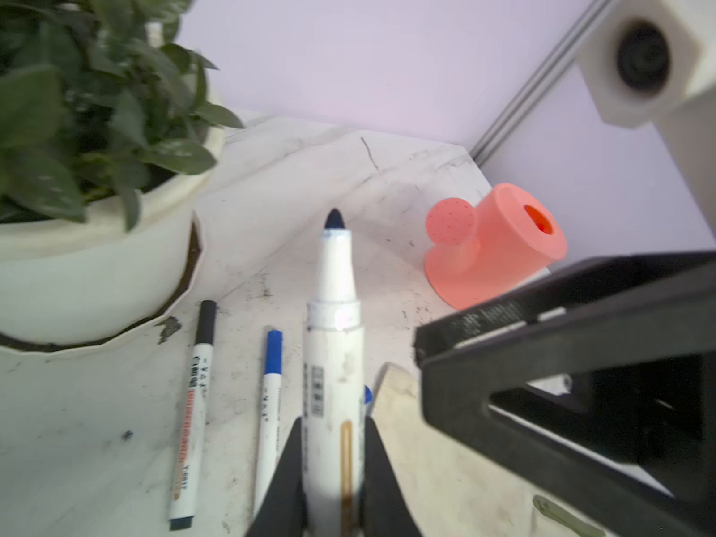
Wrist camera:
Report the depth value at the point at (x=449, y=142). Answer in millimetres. I'd estimate 628 millimetres.
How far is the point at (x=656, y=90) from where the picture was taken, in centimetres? Roughly 9.3 centimetres.
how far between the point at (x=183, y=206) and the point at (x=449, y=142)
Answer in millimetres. Roughly 599 millimetres.
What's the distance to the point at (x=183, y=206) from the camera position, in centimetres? Roughly 13.4 centimetres from the viewpoint.
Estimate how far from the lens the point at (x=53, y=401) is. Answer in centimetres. 17.6 centimetres, roughly.
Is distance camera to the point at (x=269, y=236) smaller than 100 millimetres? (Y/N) N
